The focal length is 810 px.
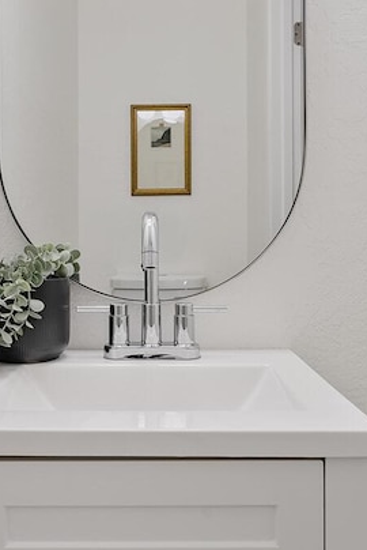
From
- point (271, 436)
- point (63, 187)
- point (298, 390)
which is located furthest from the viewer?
point (63, 187)

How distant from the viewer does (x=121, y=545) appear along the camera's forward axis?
888 millimetres

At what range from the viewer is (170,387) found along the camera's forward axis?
1305 millimetres

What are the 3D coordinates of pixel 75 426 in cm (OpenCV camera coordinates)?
(-12, 16, 89)

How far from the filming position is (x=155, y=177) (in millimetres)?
1434

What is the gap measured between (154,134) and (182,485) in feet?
2.38

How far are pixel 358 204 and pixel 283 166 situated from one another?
0.49ft

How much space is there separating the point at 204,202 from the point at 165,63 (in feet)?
0.84

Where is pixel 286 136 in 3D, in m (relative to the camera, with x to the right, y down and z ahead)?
(0.18, -0.25, 1.44)

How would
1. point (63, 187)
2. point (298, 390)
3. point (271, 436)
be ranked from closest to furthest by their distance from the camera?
1. point (271, 436)
2. point (298, 390)
3. point (63, 187)

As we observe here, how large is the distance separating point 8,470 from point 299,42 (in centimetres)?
93

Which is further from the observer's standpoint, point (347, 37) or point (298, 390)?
point (347, 37)

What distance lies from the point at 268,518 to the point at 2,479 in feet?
0.96

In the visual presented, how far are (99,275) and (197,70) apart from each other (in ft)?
1.33

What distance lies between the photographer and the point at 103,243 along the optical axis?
1.43 meters

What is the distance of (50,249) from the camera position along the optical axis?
1311mm

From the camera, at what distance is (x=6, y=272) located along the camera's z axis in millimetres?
1244

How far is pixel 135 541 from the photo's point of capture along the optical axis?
890 millimetres

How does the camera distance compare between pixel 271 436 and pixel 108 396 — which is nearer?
pixel 271 436

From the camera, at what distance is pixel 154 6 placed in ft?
4.68

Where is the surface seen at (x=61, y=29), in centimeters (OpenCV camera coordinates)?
(-22, -44, 142)

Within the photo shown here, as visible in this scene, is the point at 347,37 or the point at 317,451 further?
the point at 347,37

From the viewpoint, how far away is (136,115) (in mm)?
1429
